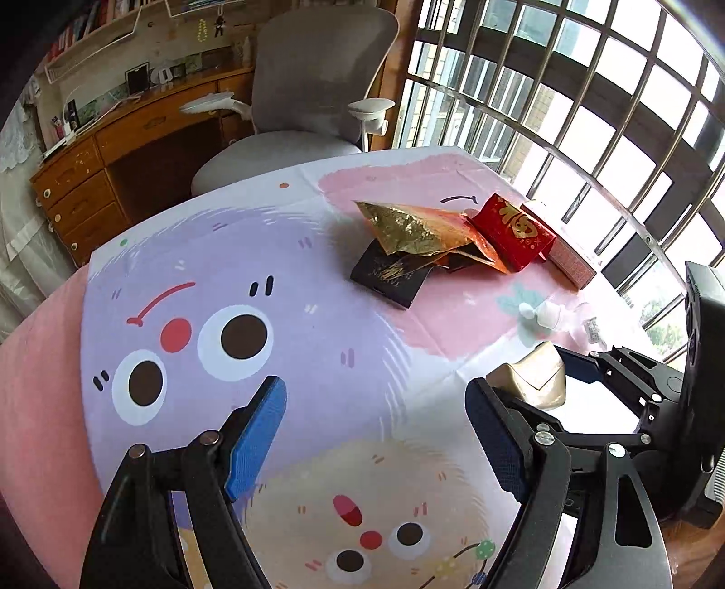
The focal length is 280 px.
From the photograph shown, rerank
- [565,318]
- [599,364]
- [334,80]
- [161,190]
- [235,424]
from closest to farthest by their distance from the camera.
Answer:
1. [235,424]
2. [599,364]
3. [565,318]
4. [334,80]
5. [161,190]

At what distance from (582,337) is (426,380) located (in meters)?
0.198

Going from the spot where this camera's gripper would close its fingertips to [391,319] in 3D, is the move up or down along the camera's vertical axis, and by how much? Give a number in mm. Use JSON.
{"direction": "up", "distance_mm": 27}

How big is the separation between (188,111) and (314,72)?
41.7 centimetres

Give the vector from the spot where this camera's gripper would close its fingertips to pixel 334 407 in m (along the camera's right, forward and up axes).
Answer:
(-0.027, 0.052, -0.033)

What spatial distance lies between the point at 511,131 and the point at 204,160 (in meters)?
1.113

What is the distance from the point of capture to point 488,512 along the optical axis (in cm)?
14.8

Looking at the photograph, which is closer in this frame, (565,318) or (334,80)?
(565,318)

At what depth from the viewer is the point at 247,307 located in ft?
0.711

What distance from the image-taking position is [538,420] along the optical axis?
0.123 m

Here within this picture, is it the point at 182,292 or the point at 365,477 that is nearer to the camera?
the point at 365,477

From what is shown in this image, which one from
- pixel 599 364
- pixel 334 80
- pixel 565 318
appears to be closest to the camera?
pixel 599 364

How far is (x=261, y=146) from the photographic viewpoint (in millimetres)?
750

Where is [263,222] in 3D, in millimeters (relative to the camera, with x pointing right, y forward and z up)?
(-119, 276, 94)

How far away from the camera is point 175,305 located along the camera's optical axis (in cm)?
20.7

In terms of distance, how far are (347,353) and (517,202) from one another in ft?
1.205

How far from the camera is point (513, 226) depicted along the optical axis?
29.0 centimetres

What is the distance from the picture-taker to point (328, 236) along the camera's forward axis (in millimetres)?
274

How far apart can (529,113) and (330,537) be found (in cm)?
86.7

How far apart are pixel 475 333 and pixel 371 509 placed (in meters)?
0.164

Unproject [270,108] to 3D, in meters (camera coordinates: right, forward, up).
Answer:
(-0.355, 0.727, 0.692)

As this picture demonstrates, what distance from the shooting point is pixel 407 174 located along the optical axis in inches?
14.56

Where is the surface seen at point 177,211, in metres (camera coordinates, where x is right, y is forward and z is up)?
(-0.249, 0.275, 0.124)

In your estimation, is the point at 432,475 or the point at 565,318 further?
the point at 565,318

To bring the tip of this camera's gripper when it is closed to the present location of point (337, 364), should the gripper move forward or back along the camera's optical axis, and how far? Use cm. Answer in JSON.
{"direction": "forward", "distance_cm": 7.0}

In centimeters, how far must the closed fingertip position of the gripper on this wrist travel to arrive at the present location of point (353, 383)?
6.8

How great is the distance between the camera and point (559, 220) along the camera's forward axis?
29.7 centimetres
